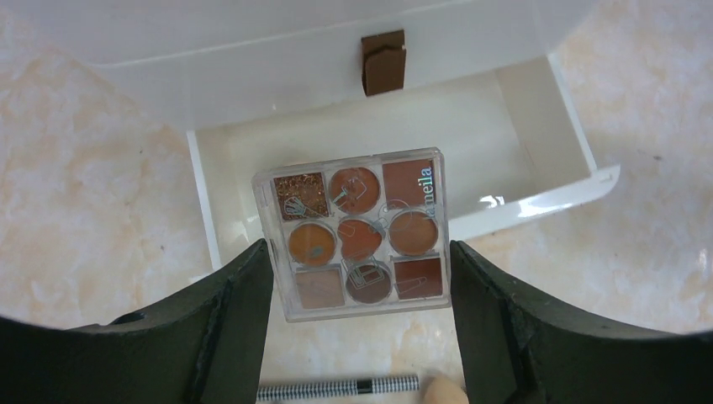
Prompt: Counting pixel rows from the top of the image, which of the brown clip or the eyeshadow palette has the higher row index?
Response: The eyeshadow palette

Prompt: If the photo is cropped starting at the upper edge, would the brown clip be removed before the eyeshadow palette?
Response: Yes

